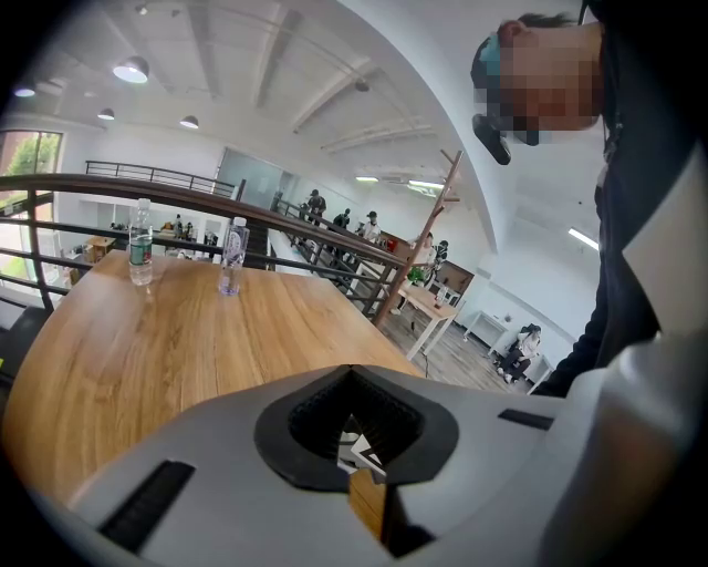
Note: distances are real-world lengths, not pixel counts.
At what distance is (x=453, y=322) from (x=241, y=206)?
452.5cm

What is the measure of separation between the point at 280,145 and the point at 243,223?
579.1 centimetres

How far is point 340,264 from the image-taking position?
7.730ft

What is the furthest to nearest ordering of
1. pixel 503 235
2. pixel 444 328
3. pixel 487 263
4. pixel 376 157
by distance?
pixel 376 157
pixel 487 263
pixel 503 235
pixel 444 328

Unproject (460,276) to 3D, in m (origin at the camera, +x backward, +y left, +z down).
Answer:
(-3.669, -2.707, -0.170)

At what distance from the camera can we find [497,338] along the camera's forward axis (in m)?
2.879

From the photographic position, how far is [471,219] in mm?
3442

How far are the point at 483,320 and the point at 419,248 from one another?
3682 mm

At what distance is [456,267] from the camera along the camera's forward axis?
12.319ft

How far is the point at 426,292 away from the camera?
68.81 inches

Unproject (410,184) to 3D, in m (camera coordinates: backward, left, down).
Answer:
(-3.610, -1.476, -2.429)

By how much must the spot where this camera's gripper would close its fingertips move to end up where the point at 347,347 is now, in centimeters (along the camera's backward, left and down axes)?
(-37.2, 1.7, 13.9)

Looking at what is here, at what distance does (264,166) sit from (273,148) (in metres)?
0.715

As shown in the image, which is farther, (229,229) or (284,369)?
(229,229)

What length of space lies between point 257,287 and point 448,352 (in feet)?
9.234

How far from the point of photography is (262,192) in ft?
15.926

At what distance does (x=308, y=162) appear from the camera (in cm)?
472.3

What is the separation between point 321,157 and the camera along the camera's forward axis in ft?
15.786

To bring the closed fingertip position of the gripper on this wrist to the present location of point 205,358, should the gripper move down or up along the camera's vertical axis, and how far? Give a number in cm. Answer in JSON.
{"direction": "down", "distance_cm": 9.4}

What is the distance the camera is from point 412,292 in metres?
1.534

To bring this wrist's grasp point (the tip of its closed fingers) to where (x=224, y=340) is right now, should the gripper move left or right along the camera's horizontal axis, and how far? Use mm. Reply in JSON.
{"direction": "left", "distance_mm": 289}

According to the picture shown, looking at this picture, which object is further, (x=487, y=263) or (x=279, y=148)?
(x=279, y=148)

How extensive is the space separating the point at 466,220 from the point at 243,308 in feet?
15.566

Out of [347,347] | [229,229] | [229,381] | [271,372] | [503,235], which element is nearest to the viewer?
[229,381]

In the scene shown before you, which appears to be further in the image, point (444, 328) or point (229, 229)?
point (444, 328)

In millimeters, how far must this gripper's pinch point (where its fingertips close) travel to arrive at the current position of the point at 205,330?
390

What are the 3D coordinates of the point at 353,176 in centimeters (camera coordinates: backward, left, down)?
(-532.9, -9.5, -379.1)
